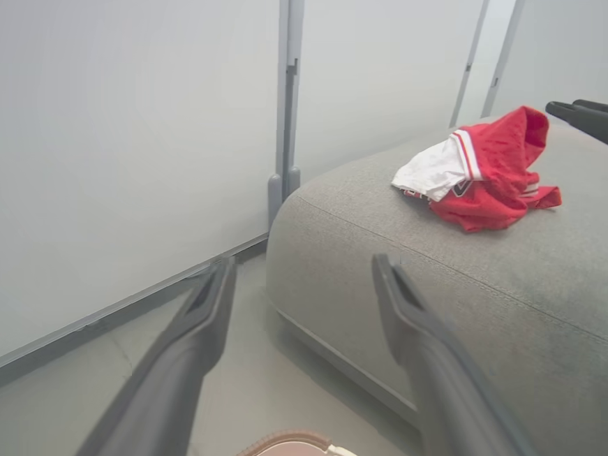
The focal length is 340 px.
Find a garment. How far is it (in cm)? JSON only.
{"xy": [498, 190], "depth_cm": 39.3}
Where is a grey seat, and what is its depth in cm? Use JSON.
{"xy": [553, 292], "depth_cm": 35.0}
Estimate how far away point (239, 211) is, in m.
0.823
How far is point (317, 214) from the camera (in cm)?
51.4
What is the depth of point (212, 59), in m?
0.616
